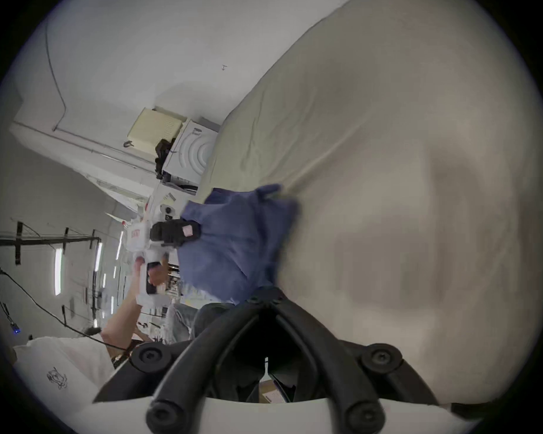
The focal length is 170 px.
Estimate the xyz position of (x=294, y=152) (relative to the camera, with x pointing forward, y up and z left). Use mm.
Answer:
(238, 97, -35)

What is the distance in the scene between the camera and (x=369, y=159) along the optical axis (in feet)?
0.437

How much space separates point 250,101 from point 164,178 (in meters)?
0.924

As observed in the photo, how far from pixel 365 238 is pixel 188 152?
1442mm

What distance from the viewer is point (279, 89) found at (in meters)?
0.403

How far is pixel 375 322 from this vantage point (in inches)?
3.63

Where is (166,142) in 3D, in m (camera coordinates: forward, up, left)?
(1.152, 0.636, 0.893)

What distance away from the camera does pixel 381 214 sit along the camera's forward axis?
0.115m

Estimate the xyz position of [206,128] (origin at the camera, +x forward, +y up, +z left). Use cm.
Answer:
(132.6, 81.4, 59.7)

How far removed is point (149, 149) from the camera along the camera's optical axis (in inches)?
47.99

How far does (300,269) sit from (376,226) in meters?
0.090

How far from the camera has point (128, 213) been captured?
308.7 cm

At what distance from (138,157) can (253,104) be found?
6.413 ft

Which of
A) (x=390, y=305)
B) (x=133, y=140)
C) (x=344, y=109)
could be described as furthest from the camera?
(x=133, y=140)

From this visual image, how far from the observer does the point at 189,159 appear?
47.89 inches

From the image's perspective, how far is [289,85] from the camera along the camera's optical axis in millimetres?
348

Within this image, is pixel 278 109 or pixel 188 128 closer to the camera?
pixel 278 109

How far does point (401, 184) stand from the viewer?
0.104 m

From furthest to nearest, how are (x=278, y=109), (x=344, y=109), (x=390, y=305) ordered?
(x=278, y=109) > (x=344, y=109) > (x=390, y=305)

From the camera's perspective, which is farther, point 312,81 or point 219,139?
point 219,139

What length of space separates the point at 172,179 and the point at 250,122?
39.81 inches

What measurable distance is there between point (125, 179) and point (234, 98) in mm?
1677

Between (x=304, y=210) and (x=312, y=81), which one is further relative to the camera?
(x=312, y=81)
